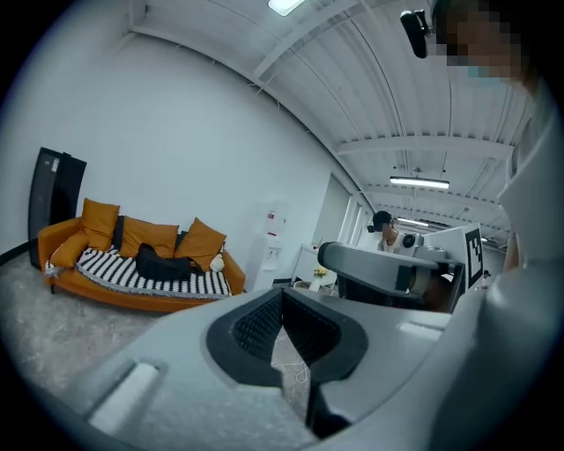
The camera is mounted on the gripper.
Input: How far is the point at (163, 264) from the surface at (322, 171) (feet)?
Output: 8.8 ft
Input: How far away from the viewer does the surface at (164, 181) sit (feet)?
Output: 3.3 ft
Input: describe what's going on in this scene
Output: it's a wide fisheye view of a bright room with white walls and a white ribbed ceiling, with a gripper's dark jaws in front. an orange couch with cushions, a striped cover and something black on it sits against the wall on the left. on the right there's someone close to the camera, plus another person further back near some grey and white equipment.
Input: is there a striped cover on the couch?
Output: yes, there's a black and white striped cover on the seat.
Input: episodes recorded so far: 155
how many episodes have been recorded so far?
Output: 155 episodes have been recorded so far.
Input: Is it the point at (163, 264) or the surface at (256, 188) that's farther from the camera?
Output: the surface at (256, 188)
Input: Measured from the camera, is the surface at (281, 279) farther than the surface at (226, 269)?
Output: yes
